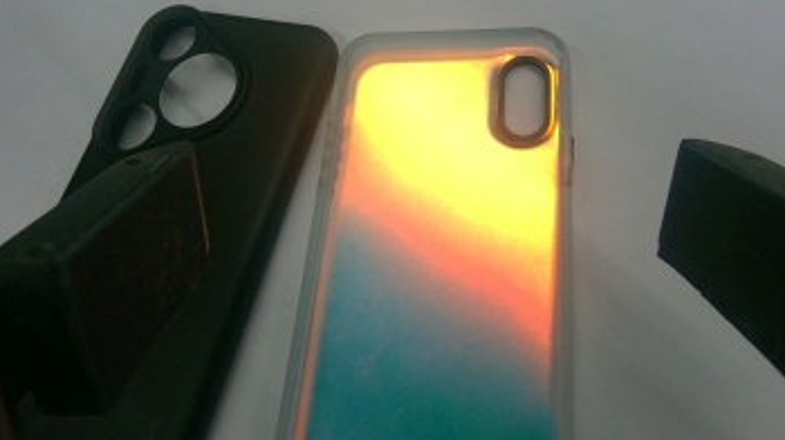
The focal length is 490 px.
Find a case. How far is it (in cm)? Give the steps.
Location: (440, 263)
Edge pixels: (312, 233), (567, 235)
Apparent size = √((567 − 312)² + (235 − 233)²) = 255 px
Physical size ≈ 7.7 cm
Distance from the camera = focal length × physical size ÷ apparent size = 490 × 7.7 ÷ 255 = 14.8 cm
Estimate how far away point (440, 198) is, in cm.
15.0
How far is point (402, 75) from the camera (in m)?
0.168
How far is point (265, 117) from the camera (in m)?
0.160
